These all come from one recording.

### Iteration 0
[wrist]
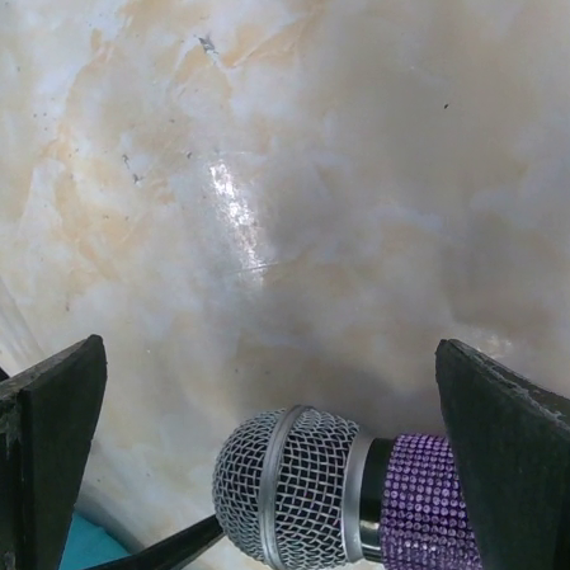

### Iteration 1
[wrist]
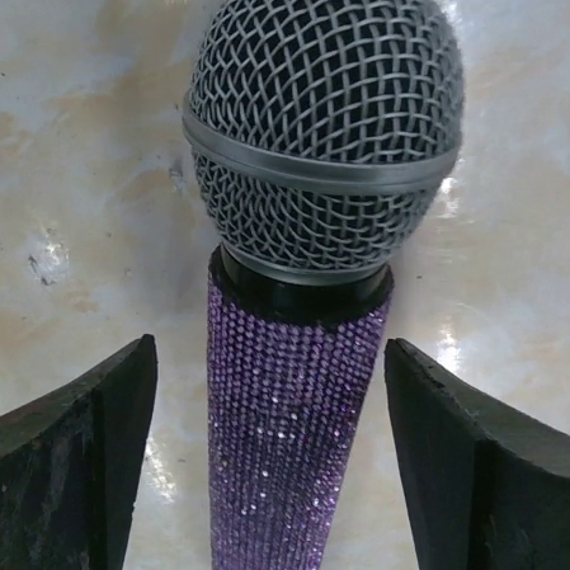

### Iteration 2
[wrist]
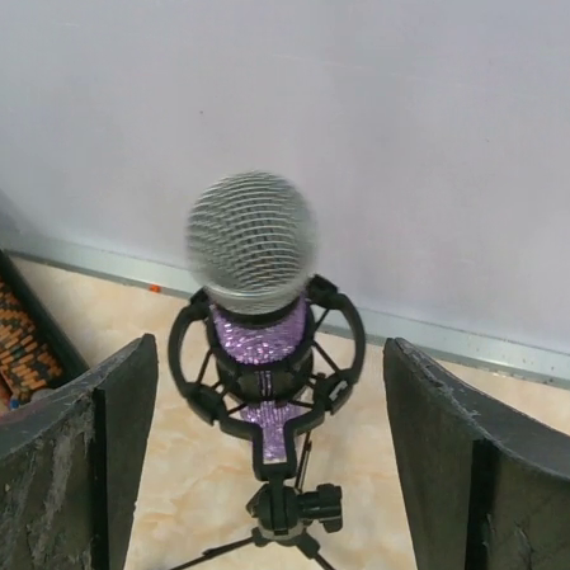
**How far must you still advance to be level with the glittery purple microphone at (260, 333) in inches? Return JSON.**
{"value_in": 2.0}


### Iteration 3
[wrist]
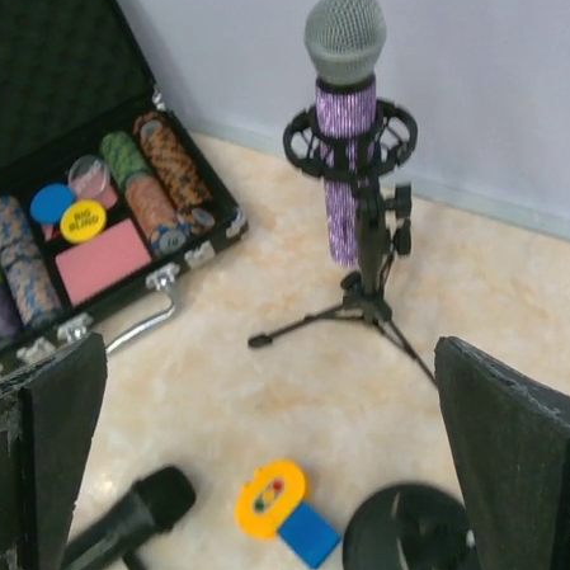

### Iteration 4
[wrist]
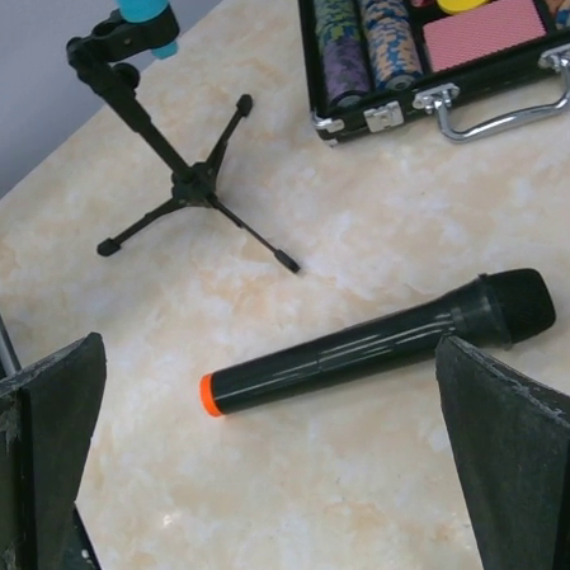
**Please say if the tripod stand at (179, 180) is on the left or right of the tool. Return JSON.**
{"value": "left"}

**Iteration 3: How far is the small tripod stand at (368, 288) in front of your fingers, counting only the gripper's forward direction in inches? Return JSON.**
{"value_in": 7.7}

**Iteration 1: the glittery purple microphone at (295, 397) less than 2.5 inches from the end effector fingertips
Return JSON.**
{"value": true}

